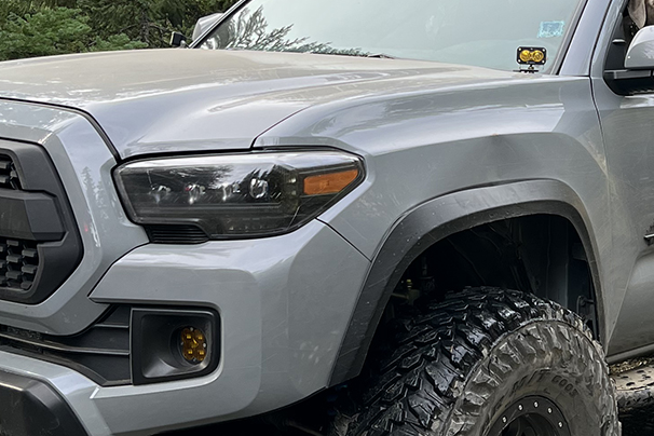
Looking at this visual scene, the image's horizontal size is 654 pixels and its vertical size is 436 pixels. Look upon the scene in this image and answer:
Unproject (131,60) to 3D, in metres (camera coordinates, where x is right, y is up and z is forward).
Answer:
(-0.58, 0.46, 3.54)

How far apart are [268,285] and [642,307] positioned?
1632 millimetres

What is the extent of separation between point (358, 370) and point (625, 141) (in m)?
1.30

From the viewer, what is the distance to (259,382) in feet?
8.42

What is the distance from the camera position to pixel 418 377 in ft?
9.28

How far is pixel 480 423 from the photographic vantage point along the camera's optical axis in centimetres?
283

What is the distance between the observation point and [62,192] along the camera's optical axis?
2.67 metres

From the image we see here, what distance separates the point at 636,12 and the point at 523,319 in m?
1.60

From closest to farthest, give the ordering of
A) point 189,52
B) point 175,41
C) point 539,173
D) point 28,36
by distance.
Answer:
point 539,173 < point 189,52 < point 175,41 < point 28,36

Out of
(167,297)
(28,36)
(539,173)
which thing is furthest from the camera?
(28,36)

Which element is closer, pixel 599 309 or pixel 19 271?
pixel 19 271

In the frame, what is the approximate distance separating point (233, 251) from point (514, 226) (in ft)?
3.67

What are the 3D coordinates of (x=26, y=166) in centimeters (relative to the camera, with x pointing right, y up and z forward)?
(-68, 11, 271)

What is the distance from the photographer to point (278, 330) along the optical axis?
8.39ft

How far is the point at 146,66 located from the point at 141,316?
101cm

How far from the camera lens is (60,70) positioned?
3322 millimetres

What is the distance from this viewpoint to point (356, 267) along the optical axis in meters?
2.68

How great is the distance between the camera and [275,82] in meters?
3.09

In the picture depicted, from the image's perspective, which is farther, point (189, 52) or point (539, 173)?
point (189, 52)

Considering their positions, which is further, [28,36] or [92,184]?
[28,36]

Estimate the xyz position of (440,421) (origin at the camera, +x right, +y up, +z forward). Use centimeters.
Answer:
(27, -49, 275)

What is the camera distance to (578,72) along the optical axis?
3517mm

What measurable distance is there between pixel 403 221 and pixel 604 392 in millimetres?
903
